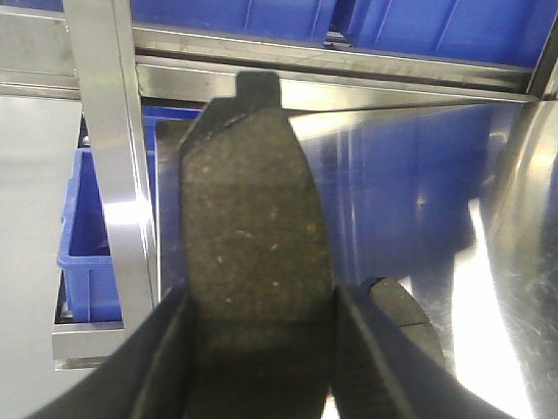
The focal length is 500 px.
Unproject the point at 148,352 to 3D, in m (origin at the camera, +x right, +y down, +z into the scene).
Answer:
(-0.022, 0.024, 0.086)

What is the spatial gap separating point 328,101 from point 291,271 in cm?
57.3

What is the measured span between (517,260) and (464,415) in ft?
1.40

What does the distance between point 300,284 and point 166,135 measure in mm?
510

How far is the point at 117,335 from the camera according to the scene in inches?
35.84

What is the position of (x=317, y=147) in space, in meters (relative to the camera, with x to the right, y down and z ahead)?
(0.045, -0.072, 0.587)

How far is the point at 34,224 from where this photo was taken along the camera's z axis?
66.18 inches

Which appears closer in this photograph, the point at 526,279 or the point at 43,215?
the point at 526,279

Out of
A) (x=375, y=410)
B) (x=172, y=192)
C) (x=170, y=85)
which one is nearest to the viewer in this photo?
(x=375, y=410)

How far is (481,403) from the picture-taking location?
0.248 feet

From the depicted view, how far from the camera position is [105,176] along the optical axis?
24.69 inches

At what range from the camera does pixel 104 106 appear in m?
0.58

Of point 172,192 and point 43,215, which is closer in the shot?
point 172,192

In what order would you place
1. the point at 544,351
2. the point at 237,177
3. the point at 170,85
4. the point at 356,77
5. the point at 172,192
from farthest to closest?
the point at 356,77 > the point at 170,85 > the point at 172,192 > the point at 544,351 > the point at 237,177

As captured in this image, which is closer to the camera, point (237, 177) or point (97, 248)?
point (237, 177)

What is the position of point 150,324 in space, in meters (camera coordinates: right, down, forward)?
(-0.025, 0.022, 0.098)

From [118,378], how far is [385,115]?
0.63 meters

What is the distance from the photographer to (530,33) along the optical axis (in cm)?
77.1

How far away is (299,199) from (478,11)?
74.1 cm

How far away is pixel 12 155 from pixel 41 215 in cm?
45.7

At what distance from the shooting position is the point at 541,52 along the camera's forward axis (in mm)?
734

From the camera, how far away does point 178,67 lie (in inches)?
23.17

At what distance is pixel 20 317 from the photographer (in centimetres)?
136.5
